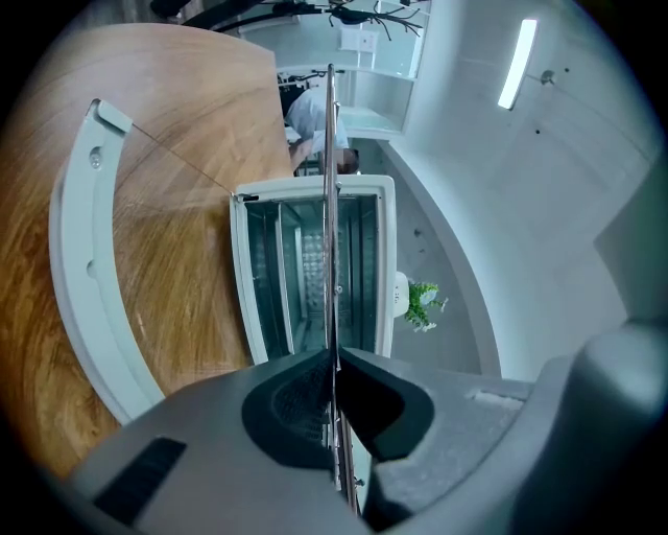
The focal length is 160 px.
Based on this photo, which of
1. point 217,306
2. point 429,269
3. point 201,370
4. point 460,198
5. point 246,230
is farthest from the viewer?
point 429,269

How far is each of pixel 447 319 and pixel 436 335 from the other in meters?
0.50

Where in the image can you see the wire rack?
(332, 208)

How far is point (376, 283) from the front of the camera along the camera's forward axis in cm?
26.2

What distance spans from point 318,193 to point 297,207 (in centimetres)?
7.8

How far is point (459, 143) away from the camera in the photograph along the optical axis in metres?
1.79

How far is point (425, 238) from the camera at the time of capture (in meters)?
3.09

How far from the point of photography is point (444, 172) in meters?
2.00

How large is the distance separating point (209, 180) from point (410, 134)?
10.782 ft

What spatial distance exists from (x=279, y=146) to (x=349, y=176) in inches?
19.12

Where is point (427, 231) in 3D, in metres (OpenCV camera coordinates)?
(1.990, -0.797, 2.985)

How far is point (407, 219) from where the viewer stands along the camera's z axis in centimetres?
355.7

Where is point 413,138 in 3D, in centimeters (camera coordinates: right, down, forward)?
(142.6, -230.6, 212.6)

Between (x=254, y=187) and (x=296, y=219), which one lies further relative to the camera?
(x=296, y=219)

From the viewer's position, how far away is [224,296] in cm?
21.6

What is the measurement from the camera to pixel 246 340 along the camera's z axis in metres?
0.26

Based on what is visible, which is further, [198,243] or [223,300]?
[223,300]

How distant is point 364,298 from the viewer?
321mm
